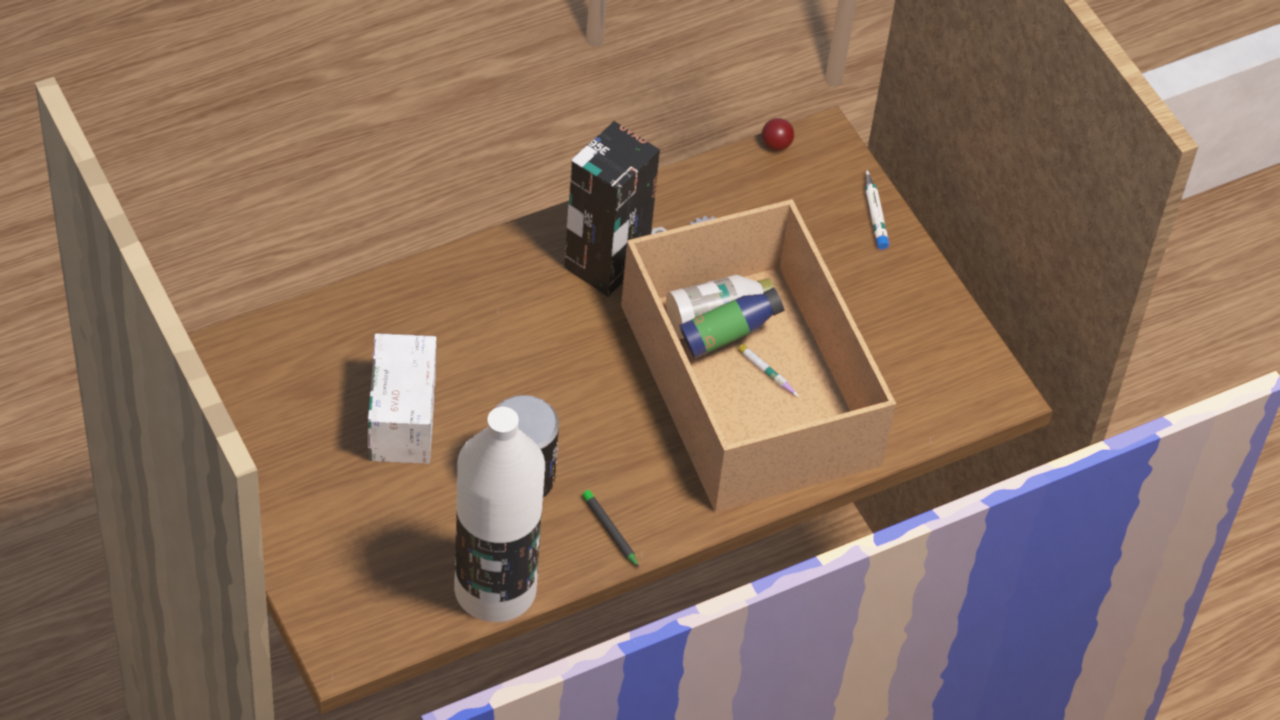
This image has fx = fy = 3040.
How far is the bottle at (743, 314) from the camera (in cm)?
345.3
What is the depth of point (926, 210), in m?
3.733
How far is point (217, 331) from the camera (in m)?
3.445
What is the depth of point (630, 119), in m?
4.683
